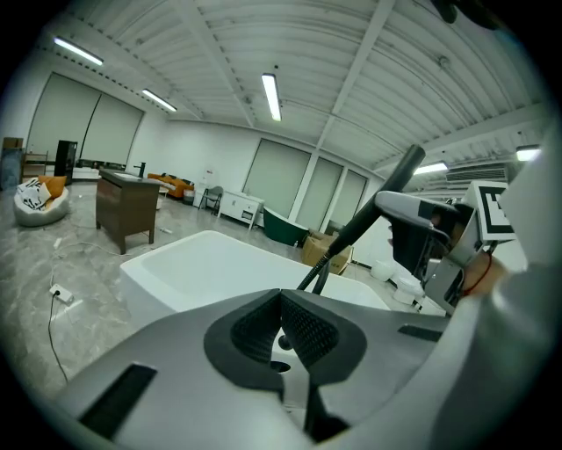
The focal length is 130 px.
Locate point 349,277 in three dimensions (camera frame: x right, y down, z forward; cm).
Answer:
(156.0, 118.8, 268.9)

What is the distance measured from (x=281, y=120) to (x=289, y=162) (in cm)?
115.5

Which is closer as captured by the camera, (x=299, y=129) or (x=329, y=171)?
(x=299, y=129)

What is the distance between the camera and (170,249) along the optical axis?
602 mm

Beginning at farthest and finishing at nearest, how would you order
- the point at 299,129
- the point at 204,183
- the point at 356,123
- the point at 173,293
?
the point at 204,183, the point at 299,129, the point at 356,123, the point at 173,293

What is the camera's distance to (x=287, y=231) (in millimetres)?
3209

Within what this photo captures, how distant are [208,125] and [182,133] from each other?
1140 millimetres

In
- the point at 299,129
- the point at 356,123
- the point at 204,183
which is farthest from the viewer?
the point at 204,183

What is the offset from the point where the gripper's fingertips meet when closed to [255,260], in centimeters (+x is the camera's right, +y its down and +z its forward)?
(-19.6, 21.6, 85.9)

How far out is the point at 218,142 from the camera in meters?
3.605

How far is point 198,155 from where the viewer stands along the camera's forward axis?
3.689 metres

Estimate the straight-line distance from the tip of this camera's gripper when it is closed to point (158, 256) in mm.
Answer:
745

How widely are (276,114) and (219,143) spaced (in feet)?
7.765

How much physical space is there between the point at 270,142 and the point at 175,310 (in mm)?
4254

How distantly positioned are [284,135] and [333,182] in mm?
1933

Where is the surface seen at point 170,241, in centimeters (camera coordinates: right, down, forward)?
(-156.0, 23.3, 155.8)

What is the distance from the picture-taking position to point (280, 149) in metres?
3.601

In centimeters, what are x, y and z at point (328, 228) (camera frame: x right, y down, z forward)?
(145.1, 12.5, 387.9)

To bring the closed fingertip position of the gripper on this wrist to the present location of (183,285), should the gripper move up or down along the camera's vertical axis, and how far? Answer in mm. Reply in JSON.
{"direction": "down", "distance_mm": 324}

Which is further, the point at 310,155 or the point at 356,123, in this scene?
the point at 310,155

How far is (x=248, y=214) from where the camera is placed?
3363 millimetres

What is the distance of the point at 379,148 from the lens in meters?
2.411

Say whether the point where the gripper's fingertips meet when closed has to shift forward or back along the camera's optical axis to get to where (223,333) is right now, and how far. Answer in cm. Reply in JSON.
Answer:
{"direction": "back", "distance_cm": 2.5}

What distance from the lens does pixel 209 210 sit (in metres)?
3.746

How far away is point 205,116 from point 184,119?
1155mm

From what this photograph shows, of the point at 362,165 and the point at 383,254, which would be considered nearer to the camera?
the point at 362,165

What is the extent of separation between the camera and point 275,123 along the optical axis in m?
3.119
